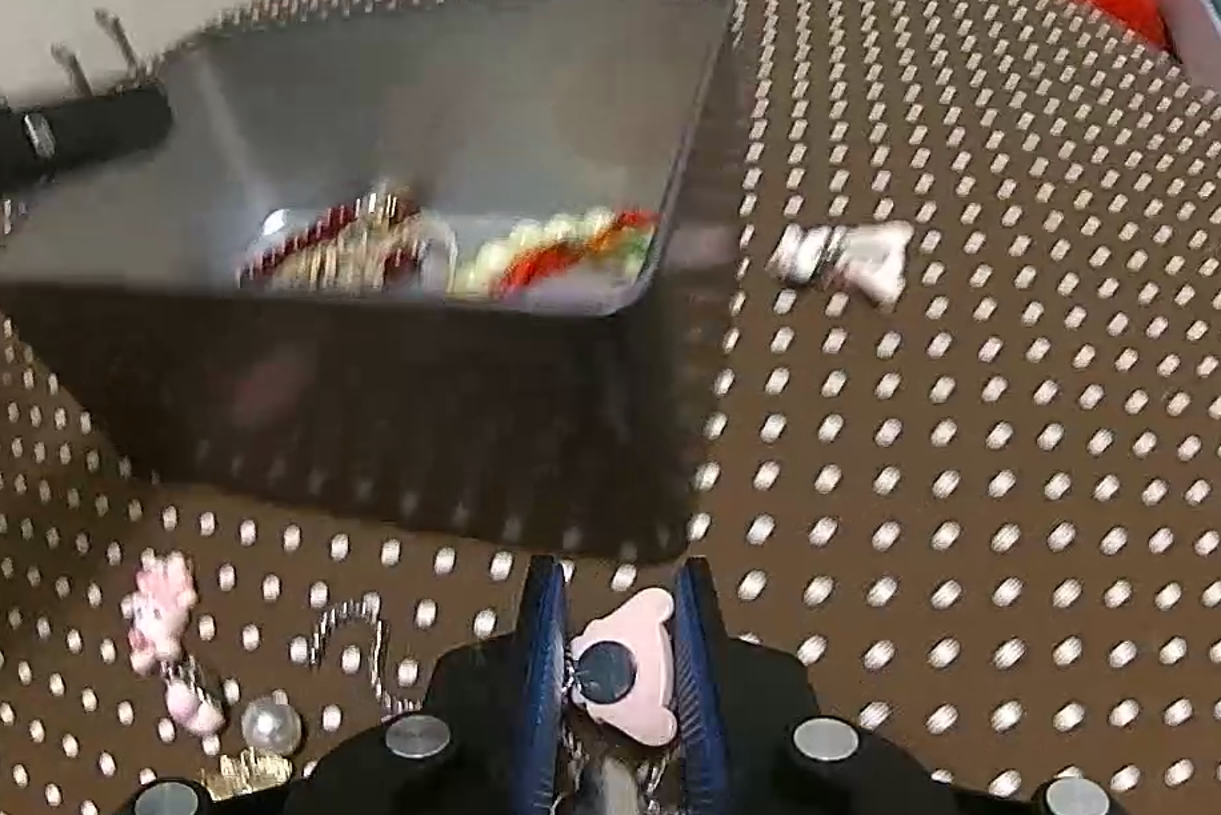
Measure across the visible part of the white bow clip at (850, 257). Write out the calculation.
Actual span ~ 3.1 cm
Opposite edges: (776, 246), (905, 266)
Apparent span = sqrt((905 - 776)**2 + (266 - 246)**2) = 131 px
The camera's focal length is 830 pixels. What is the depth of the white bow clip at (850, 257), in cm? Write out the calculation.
Distance = focal length * actual span / apparent span = 830 * 3.1 / 131 = 19.6 cm
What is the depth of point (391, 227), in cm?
21.4
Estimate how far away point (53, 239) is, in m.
0.15
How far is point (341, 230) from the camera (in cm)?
21.7
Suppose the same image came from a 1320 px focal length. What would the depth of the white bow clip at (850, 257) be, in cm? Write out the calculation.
Distance = focal length * actual span / apparent span = 1320 * 3.1 / 131 = 31.2 cm
